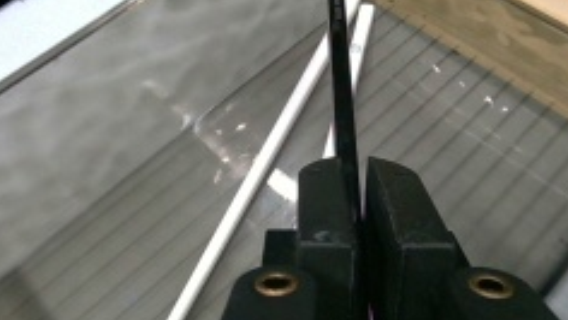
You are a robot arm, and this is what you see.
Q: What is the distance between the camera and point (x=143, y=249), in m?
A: 0.210 meters.
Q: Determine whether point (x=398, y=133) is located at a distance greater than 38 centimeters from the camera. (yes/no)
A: no
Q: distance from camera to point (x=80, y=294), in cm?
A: Estimated at 20.3 centimeters.
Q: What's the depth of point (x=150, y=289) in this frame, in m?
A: Its depth is about 0.202 meters.
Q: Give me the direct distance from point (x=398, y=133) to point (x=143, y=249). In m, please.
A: Best guess: 0.117 meters.
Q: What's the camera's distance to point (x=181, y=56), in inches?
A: 8.3 inches from the camera.
